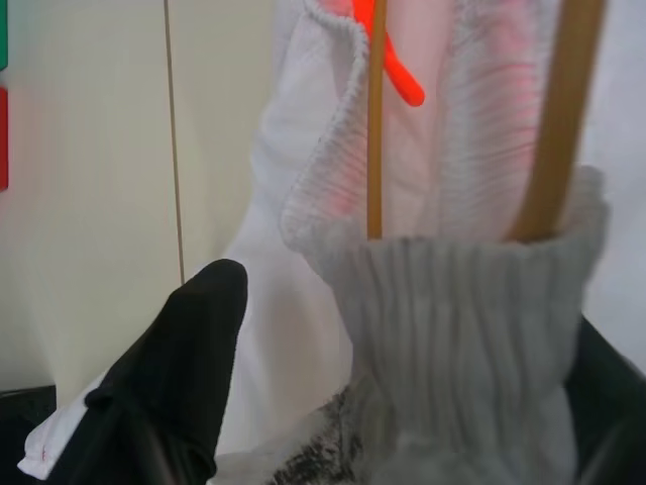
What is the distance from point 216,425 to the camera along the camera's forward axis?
0.249 ft

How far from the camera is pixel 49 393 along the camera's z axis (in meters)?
0.294

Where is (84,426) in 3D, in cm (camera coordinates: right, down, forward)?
(-3.8, 2.9, 6.3)

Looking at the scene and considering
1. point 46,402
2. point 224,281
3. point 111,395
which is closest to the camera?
point 111,395

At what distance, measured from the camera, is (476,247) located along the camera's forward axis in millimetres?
83

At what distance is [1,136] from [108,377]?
407 millimetres

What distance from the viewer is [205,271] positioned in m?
0.093

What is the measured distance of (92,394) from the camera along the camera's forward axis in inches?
2.54

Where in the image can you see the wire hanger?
[373, 132]

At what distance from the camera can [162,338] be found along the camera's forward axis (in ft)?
0.226

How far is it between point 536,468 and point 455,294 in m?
0.035

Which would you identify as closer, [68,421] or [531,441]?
[531,441]

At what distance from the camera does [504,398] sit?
0.251 feet

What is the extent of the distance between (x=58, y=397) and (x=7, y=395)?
4.7 centimetres

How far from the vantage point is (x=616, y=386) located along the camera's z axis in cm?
6.6

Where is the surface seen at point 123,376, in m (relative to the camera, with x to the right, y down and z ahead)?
(-0.033, 0.022, 0.066)

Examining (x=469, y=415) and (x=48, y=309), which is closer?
(x=469, y=415)

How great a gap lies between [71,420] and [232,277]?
196mm
